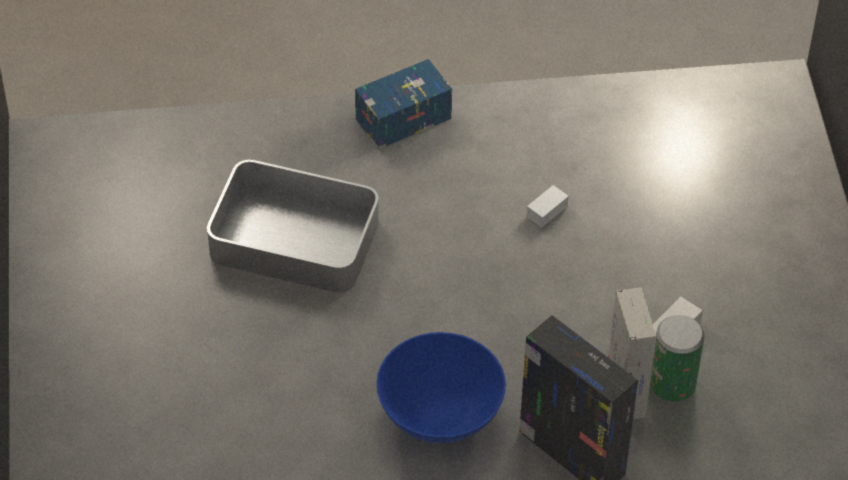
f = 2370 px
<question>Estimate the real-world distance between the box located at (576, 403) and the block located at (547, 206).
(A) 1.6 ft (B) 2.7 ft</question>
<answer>(A) 1.6 ft</answer>
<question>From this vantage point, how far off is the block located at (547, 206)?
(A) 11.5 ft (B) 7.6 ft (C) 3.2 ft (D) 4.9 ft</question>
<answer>(A) 11.5 ft</answer>
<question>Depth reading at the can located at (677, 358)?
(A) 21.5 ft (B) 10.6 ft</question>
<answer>(B) 10.6 ft</answer>
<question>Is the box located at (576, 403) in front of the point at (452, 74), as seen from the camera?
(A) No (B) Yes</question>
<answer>(B) Yes</answer>
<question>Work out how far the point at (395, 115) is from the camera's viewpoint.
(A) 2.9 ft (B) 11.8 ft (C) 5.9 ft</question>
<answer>(B) 11.8 ft</answer>
